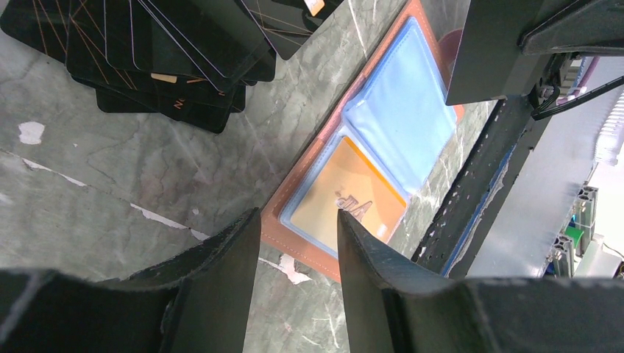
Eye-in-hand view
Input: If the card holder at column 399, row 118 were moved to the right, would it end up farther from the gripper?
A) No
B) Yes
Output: B
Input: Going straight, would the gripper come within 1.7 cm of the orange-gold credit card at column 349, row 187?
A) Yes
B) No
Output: B
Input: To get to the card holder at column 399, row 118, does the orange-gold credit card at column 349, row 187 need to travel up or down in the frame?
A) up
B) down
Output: A
